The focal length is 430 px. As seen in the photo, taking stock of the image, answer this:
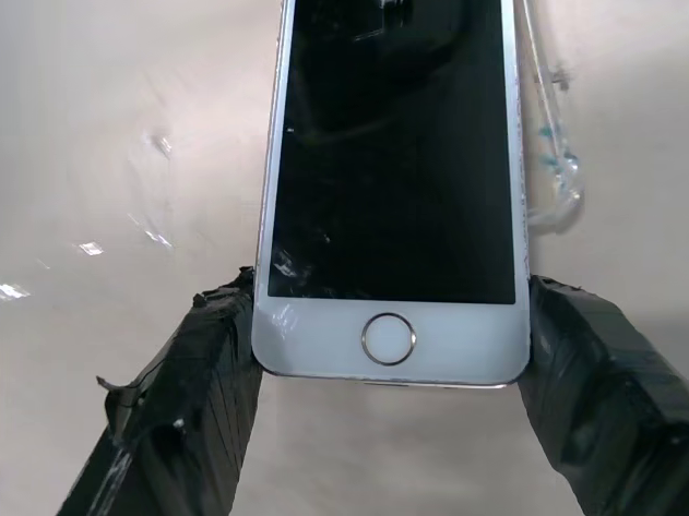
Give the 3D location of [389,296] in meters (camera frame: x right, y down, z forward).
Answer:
(0.009, 0.008, 0.086)

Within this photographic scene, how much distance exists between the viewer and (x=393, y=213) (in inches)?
3.52

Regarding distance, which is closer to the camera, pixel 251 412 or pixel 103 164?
pixel 251 412

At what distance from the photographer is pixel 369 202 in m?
0.09

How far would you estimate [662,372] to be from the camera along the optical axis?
0.06 metres

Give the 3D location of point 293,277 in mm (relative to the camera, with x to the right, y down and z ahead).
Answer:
(-11, 4, 89)

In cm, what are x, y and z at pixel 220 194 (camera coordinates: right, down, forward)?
(-3.6, -1.8, 12.3)

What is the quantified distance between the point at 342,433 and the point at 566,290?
0.204 ft

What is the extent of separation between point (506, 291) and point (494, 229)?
0.01 m

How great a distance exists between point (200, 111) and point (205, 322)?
0.253ft

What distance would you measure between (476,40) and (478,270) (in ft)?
0.17

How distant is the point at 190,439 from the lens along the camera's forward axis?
0.06 meters

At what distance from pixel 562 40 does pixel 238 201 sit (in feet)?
0.31

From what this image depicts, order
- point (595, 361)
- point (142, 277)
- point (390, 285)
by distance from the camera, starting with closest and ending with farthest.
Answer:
1. point (595, 361)
2. point (390, 285)
3. point (142, 277)

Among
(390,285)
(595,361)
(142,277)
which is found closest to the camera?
(595,361)

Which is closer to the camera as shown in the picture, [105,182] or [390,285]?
[390,285]

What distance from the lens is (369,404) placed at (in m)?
0.11

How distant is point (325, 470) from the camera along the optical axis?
10.7 cm

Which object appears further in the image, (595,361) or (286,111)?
(286,111)

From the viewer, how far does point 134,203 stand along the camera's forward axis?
12.8 centimetres

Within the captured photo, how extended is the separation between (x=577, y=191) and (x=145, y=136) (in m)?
0.12

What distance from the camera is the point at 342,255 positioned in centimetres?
8.9

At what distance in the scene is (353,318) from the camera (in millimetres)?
86
